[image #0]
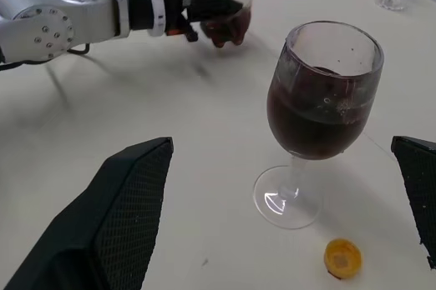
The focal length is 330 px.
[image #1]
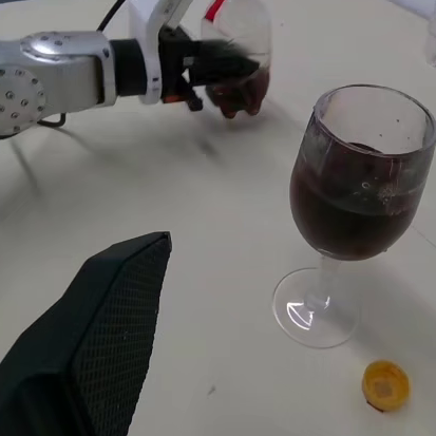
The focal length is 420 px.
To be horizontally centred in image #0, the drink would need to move left.
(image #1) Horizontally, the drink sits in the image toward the right.
